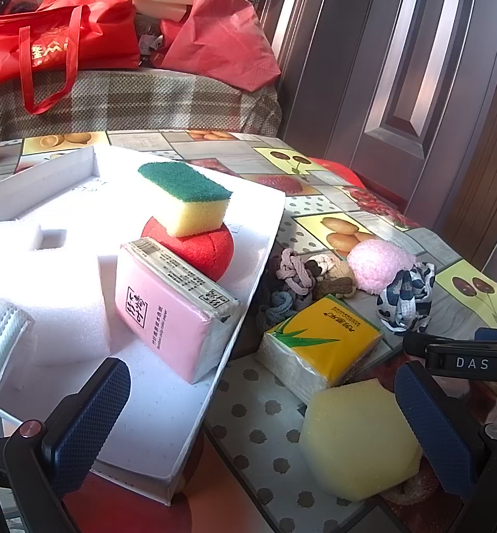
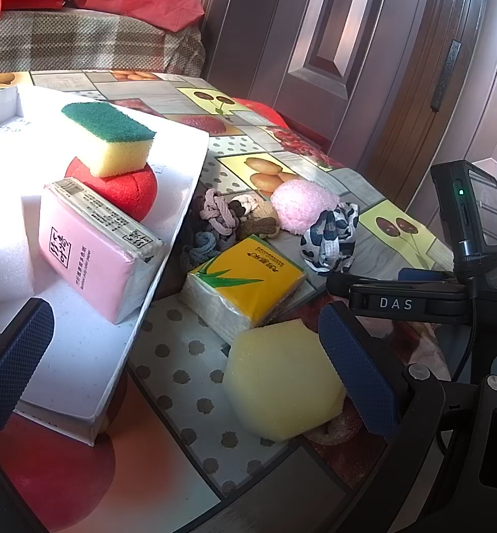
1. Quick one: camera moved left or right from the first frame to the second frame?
Right
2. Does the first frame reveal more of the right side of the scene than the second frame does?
No
